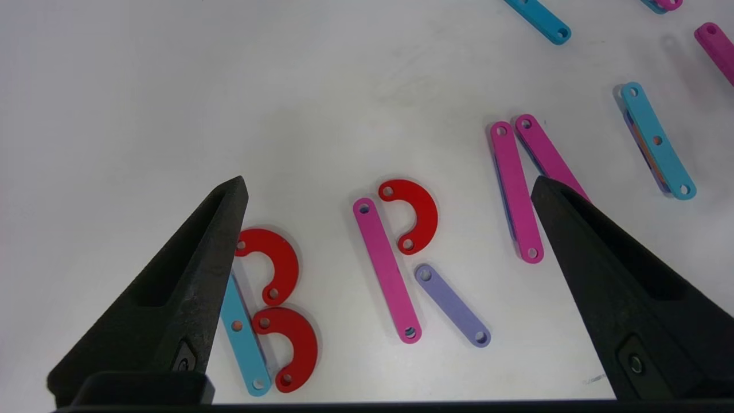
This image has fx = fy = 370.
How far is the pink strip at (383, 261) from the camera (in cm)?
31.5
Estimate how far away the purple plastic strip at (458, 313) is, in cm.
32.0
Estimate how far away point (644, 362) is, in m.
0.08
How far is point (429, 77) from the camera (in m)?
0.35
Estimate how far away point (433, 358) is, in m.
0.32
